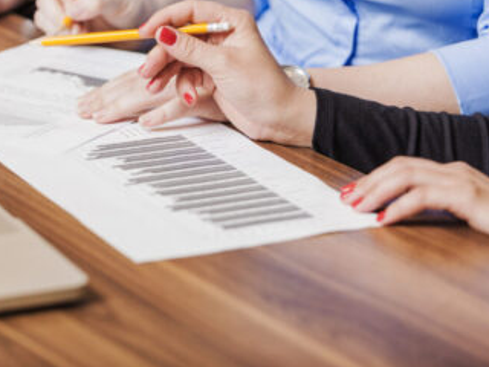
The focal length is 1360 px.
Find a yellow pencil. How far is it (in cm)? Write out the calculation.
Position in the image: (124, 35)
Edge pixels: (32, 43), (231, 26)
Span in the image = √((231 − 32)² + (43 − 26)²) = 200 px
Actual span ≈ 17.2 cm
Distance = focal length × actual span / span in the image = 1360 × 17.2 / 200 = 117.0 cm
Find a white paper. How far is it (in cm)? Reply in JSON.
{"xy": [181, 202], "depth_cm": 101.2}
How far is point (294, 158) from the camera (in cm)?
110.8
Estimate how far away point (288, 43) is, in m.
1.539
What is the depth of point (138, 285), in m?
0.912
